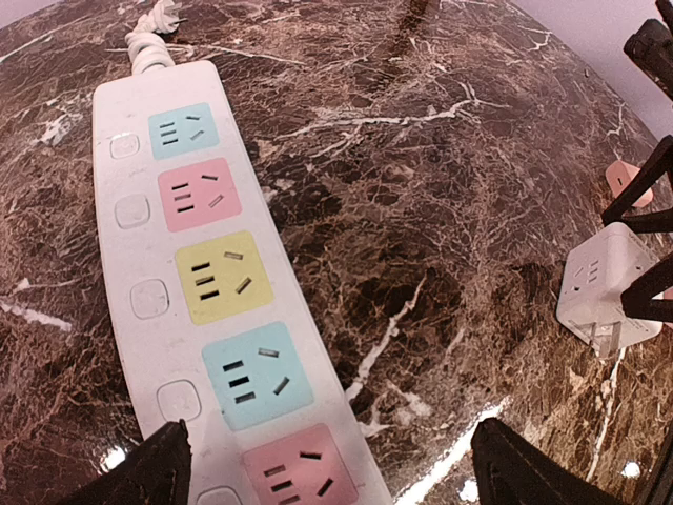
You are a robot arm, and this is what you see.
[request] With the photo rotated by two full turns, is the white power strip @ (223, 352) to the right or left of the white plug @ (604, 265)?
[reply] Left
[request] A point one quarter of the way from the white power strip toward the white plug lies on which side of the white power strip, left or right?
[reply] Right
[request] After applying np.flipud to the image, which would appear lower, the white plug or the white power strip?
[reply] The white plug
